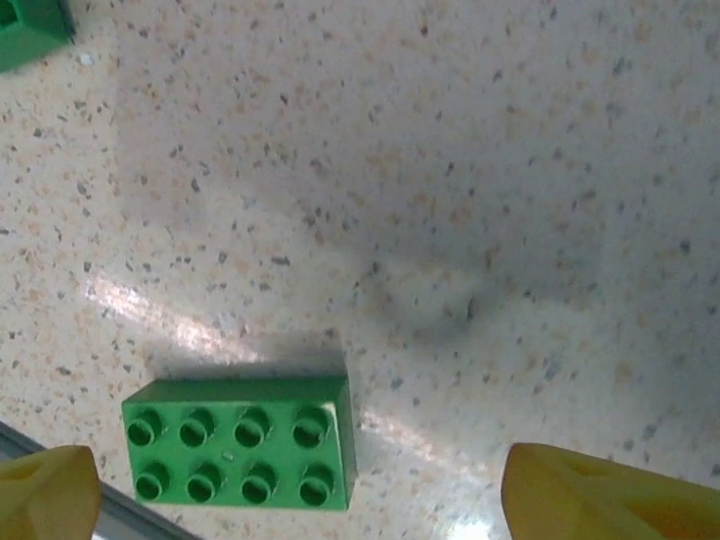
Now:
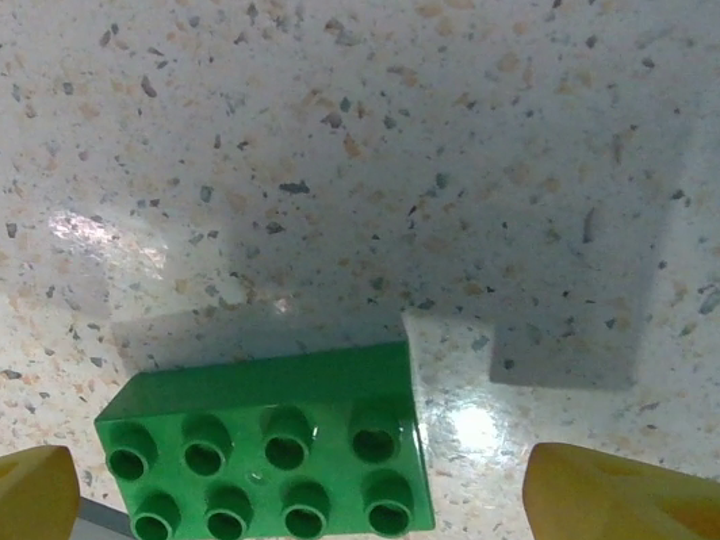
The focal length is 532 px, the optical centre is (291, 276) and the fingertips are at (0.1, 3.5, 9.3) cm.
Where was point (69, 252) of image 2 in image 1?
[124, 286]
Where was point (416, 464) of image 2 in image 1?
[337, 457]
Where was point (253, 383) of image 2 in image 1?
[235, 391]
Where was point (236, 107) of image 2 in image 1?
[249, 205]
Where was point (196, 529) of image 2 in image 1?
[180, 491]
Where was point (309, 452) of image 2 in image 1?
[264, 437]
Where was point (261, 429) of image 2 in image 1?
[235, 419]
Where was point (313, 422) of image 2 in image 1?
[270, 418]
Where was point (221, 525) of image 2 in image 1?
[197, 489]
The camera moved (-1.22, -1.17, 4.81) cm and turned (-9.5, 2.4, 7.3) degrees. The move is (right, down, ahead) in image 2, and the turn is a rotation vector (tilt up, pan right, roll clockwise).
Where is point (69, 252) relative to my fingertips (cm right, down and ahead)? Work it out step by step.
Same point in image 1: (124, 286)
Lens distortion: small
Without the rotation = (124, 286) rotated by (9.5, -2.4, -7.3) degrees = (95, 220)
Disparity in y = 220 - 252 = -32 px
Pixels from centre = 220 - 276 = -56 px
Depth = (focal length * move down - pixels from centre * move ahead) / disparity = (532 * (-1.17) - (-56) * 4.81) / (-32) = (-622.44 - (-269.36)) / (-32) = -353.08 / (-32) = 11.0 cm
Right of the camera = (x - centre x) * depth / focal length = (69 - 291) * 11.0 / 532 = -4.6 cm
Down from the camera = (y - centre y) * depth / focal length = (252 - 276) * 11.0 / 532 = -0.5 cm
From the fingertips = (right, down, depth) - fingertips = (-4.6, -0.5, 11.0) - (0.1, 3.5, 9.3) = (-4.7, -4.0, 1.7) cm
Between the fingers? no
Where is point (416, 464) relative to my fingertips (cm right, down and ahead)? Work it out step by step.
Same point in image 1: (337, 457)
Lens distortion: small
Without the rotation = (337, 457) rotated by (9.5, -2.4, -7.3) degrees = (329, 357)
Disparity in y = 357 - 464 = -107 px
Pixels from centre = 357 - 276 = 81 px
Depth = (focal length * move down - pixels from centre * move ahead) / disparity = (532 * (-1.17) - 81 * 4.81) / (-107) = (-622.44 - 389.61) / (-107) = -1012.05 / (-107) = 9.5 cm
Right of the camera = (x - centre x) * depth / focal length = (416 - 291) * 9.5 / 532 = 2.2 cm
Down from the camera = (y - centre y) * depth / focal length = (464 - 276) * 9.5 / 532 = 3.4 cm
From the fingertips = (right, down, depth) - fingertips = (2.2, 3.4, 9.5) - (0.1, 3.5, 9.3) = (2.1, -0.1, 0.2) cm
Between the fingers? maybe
